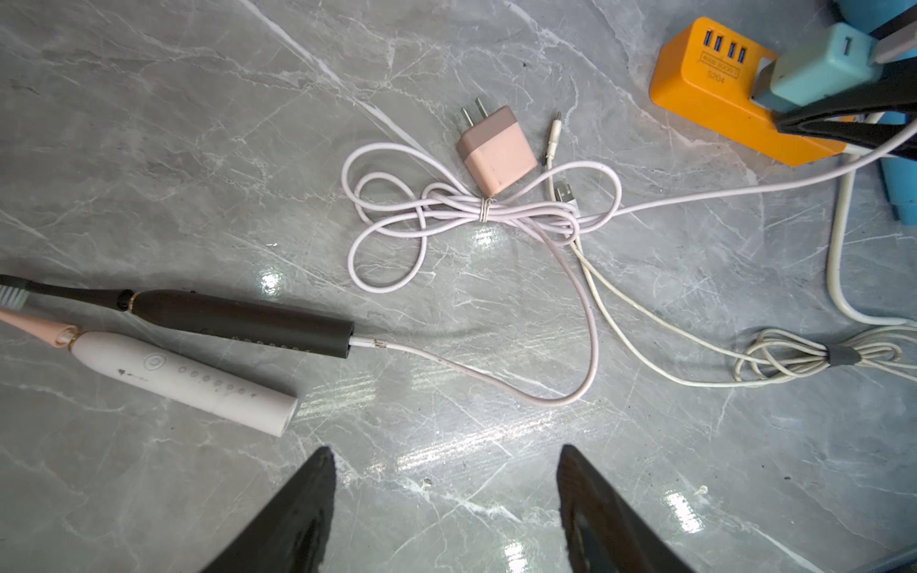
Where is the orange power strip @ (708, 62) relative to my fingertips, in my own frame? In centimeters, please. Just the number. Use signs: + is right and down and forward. (+19.4, -11.6, +22.0)
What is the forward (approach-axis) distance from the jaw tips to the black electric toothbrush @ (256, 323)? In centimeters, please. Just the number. 11.3
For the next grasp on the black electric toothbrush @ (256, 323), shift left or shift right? left
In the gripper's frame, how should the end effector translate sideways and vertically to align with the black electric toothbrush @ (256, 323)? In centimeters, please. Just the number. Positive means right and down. (-12.5, +2.9)
